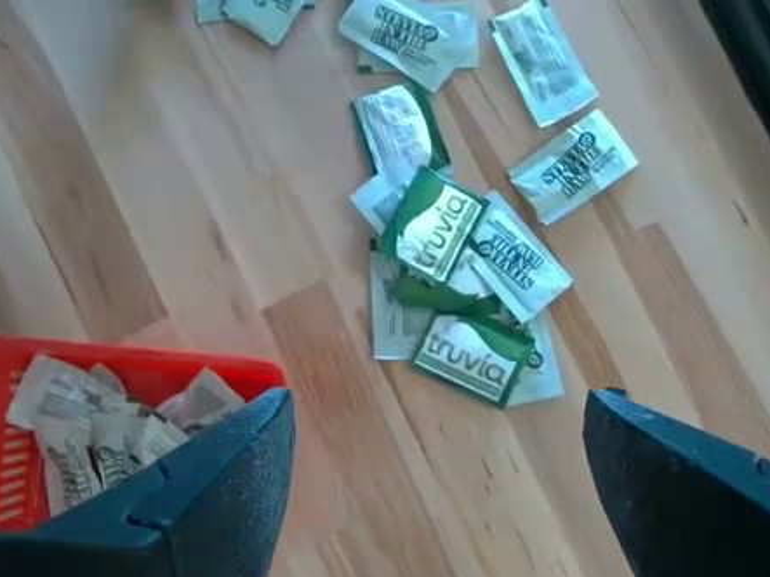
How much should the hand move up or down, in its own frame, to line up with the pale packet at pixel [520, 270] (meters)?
Down by 0.023 meters

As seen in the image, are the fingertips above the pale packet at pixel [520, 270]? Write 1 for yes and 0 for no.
0

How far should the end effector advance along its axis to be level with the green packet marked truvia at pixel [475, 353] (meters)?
0.164 meters

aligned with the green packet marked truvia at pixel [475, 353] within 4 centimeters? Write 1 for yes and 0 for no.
0

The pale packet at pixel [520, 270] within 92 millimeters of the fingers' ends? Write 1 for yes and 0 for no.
0

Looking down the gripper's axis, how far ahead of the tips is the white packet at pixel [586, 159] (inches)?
7.7 inches

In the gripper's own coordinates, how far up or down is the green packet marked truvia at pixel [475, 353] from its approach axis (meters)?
Down by 0.063 meters

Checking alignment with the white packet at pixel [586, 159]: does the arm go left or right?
Right

